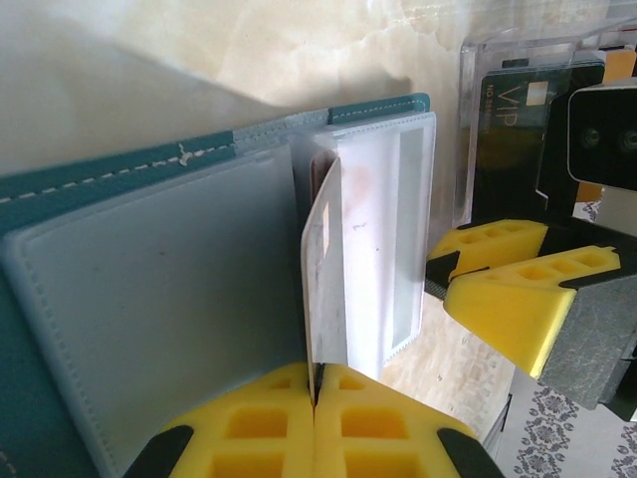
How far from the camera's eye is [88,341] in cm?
6.6

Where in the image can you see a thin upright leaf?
(323, 279)

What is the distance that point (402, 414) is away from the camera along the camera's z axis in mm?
68

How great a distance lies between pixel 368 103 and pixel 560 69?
0.122 metres

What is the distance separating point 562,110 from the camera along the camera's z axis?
0.190 meters

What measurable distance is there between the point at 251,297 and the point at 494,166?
17.4 centimetres

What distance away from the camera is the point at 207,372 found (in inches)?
3.47

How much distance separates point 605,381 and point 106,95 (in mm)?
181

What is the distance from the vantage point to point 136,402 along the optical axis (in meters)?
0.076

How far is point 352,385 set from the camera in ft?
0.261

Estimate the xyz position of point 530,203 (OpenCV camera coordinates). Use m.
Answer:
(0.122, -0.022, 0.217)

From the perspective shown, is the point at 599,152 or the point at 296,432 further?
the point at 599,152

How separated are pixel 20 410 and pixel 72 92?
52 mm

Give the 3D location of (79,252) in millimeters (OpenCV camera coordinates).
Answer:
(-37, 2, 62)

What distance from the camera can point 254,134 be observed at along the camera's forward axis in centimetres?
9.2

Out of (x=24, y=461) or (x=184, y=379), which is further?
(x=184, y=379)

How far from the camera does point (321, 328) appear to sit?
0.088 m

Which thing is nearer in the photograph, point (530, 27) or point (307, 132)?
point (307, 132)
